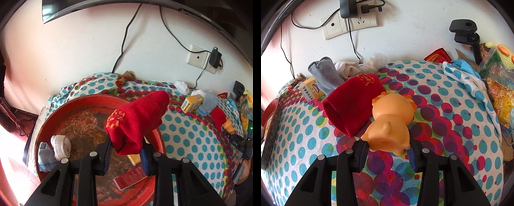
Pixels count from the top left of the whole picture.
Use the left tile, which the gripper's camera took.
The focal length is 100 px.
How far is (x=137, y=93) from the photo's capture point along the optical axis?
1.106 ft

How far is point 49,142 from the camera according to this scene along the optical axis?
0.204m

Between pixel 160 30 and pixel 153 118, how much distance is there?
315 mm

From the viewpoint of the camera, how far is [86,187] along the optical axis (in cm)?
3.9

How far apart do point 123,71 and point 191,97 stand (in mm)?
277

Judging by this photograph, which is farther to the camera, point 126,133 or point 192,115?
point 192,115

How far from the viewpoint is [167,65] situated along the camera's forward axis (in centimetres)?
32.4

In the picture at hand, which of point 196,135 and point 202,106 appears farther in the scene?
point 202,106

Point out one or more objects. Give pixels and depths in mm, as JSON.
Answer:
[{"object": "tray", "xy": [81, 137], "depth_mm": 229}, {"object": "box", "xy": [192, 103], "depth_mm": 246}]

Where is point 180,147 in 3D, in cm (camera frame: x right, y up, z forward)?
(14.7, -10.1, 21.3)

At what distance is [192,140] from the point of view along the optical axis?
0.223 m

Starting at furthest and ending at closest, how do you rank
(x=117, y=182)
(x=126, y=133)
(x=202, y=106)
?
1. (x=202, y=106)
2. (x=117, y=182)
3. (x=126, y=133)

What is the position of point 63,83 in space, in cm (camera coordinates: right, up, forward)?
(-34.4, 14.4, 45.0)

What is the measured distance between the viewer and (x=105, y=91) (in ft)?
1.014

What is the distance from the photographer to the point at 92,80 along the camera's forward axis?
1.121 feet

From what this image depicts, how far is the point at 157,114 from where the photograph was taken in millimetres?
95

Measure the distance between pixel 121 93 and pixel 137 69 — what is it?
125mm

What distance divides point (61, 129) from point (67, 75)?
0.304 m
